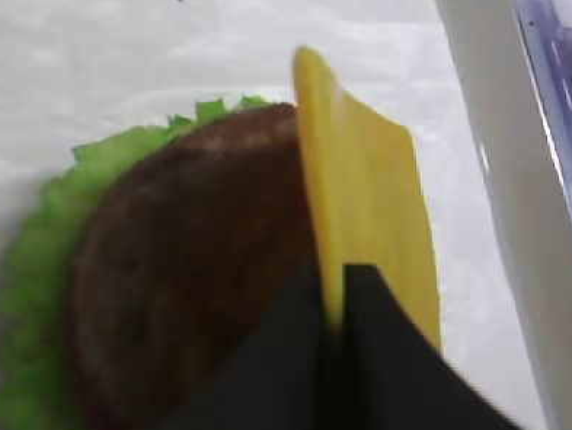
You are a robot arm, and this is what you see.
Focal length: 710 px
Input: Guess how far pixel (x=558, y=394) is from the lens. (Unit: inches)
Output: 9.9 inches
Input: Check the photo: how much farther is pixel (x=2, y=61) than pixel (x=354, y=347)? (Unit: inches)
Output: 3.4 inches
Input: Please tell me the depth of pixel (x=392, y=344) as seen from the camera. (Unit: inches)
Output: 3.5 inches
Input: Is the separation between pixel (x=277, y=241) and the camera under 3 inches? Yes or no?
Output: no
